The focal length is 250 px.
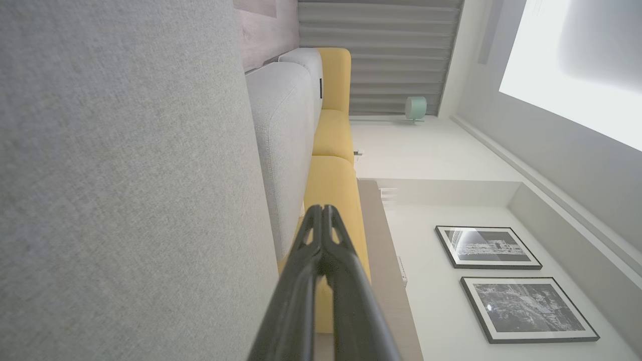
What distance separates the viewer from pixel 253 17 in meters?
1.45

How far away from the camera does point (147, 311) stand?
163 mm

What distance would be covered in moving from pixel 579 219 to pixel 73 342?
8.162 feet

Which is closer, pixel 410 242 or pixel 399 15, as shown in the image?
pixel 410 242

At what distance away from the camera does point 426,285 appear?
1.57 m

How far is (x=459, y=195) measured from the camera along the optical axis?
2202 millimetres

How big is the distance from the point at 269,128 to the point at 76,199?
0.56 meters

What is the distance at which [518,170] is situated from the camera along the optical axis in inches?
88.69

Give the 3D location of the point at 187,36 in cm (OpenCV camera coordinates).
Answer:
(-11.2, -13.0, 20.1)

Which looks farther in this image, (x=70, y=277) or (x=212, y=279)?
(x=212, y=279)

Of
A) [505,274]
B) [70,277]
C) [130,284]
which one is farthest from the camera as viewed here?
[505,274]

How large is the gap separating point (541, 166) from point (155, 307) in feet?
9.60

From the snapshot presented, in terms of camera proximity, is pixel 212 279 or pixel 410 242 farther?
pixel 410 242

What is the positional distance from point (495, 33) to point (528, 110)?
3.919 ft

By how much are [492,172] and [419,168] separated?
0.67 metres

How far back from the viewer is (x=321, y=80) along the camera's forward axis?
211.3 cm

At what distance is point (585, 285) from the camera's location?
149.0 cm

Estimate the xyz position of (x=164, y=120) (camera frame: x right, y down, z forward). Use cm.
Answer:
(-11.3, -5.1, 17.4)

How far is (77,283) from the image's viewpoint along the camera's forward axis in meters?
0.12

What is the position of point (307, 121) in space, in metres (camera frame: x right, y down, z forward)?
(-0.065, -0.346, 1.202)

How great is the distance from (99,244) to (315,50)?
2.70 meters

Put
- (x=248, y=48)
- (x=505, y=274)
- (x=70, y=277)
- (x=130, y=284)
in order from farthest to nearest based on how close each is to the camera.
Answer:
(x=505, y=274) → (x=248, y=48) → (x=130, y=284) → (x=70, y=277)

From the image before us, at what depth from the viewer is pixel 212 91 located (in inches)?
9.65
